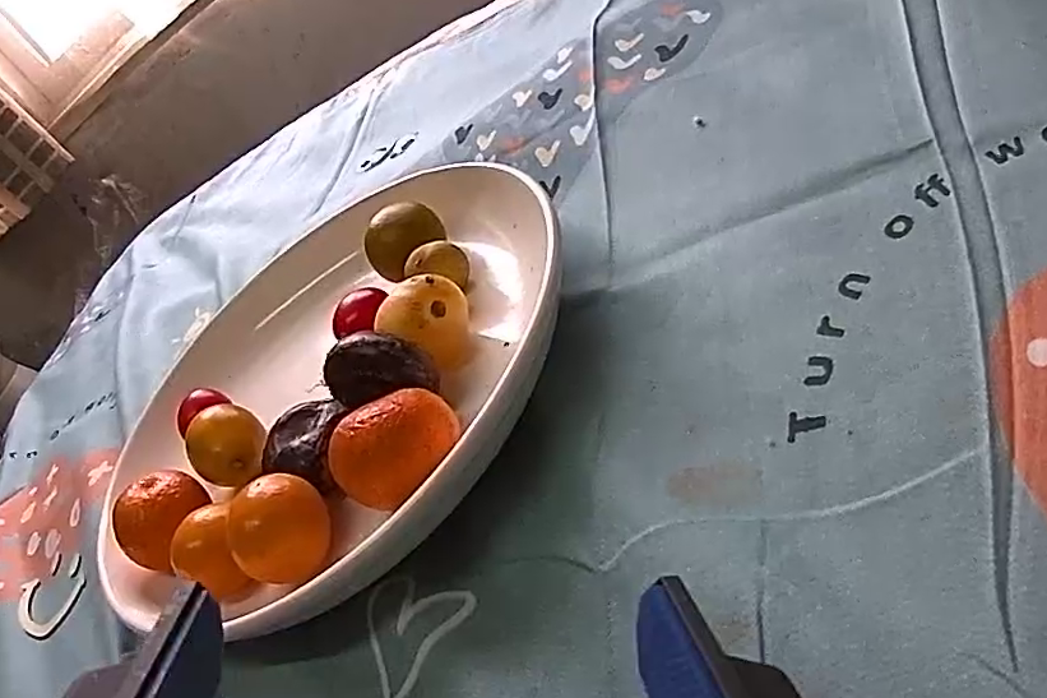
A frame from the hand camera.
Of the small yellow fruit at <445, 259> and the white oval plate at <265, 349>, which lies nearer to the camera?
the small yellow fruit
